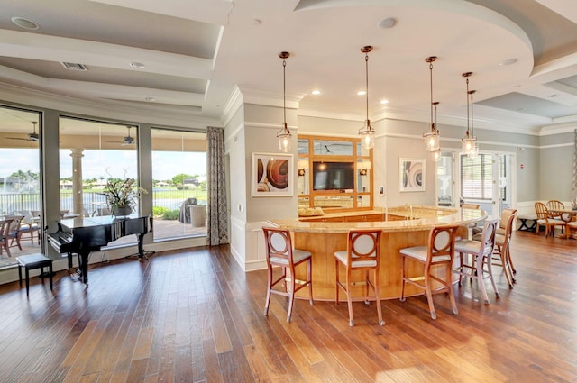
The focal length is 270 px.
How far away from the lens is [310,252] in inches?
136

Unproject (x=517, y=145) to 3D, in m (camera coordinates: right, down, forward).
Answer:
(6.81, -1.37, 8.07)

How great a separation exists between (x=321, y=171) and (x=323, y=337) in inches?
145

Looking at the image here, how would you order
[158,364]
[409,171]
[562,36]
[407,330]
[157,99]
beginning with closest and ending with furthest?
1. [158,364]
2. [407,330]
3. [562,36]
4. [157,99]
5. [409,171]

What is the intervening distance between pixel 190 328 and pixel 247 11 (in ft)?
10.6

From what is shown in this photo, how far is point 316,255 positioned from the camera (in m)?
3.53

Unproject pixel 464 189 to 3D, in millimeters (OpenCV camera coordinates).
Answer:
(5559, -57, 8570)

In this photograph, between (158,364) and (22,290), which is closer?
(158,364)

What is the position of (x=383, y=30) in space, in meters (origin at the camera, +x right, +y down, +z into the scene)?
(1.03, -1.75, 2.95)

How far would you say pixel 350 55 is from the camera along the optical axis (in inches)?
138

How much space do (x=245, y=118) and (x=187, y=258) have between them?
3057 mm

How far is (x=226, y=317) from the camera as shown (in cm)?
311

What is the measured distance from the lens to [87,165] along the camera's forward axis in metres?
5.45

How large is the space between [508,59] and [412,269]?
3.15 metres

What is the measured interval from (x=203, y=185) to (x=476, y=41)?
5810 millimetres

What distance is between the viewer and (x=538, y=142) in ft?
28.0

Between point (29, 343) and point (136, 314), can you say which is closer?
point (29, 343)

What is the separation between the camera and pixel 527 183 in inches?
327

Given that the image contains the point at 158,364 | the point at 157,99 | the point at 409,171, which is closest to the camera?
the point at 158,364

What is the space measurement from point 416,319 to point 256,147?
135 inches

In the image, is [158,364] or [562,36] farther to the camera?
[562,36]

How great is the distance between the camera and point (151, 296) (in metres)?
3.73

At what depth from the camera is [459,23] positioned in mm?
2836
